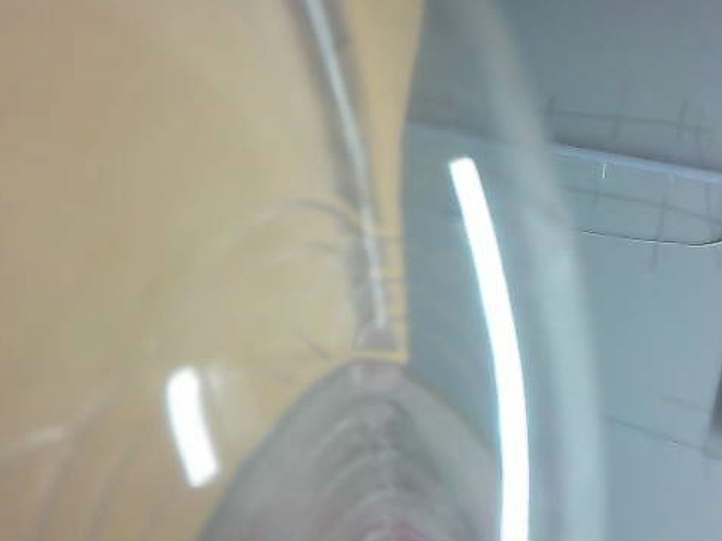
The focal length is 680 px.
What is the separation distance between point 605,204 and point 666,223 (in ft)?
0.49

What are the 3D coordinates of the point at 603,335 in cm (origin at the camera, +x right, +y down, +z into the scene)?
(59.8, 16.0, 166.7)

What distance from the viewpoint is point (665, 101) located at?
1572mm

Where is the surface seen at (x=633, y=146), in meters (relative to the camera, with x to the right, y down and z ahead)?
(0.650, -0.295, 1.603)

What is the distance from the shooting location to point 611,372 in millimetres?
1671

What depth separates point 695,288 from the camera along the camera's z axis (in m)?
1.60

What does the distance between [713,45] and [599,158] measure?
1.149 ft

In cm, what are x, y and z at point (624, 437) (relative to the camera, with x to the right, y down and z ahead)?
(65.3, 41.4, 167.9)

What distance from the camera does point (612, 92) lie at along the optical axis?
1603mm

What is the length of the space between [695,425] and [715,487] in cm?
15.7

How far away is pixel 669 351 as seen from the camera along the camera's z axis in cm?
162.8

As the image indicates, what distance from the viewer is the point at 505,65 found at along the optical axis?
166.4cm

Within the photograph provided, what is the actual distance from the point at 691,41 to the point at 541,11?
349mm

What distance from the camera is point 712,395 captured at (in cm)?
161.1

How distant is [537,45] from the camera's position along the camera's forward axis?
5.382ft

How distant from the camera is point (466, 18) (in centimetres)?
167.9

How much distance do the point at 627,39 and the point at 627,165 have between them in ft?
0.95

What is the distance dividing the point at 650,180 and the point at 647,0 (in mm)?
414
